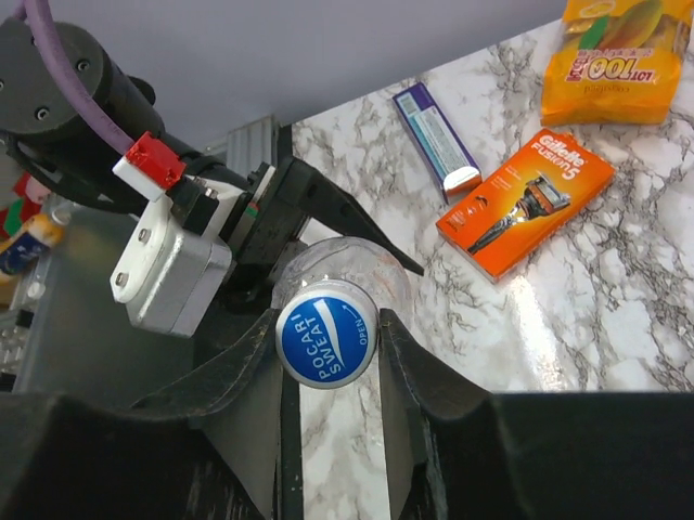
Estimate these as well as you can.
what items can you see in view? A capped clear bottle, an orange razor pack, a dark purple box, an orange snack bag and some robot arm and gripper parts.
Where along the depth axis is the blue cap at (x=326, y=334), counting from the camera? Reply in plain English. Roughly 12.1 centimeters.
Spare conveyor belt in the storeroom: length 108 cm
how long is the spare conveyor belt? 108 cm
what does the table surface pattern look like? White marble with grey veins
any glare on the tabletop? Yes, a bright reflection below the razor pack
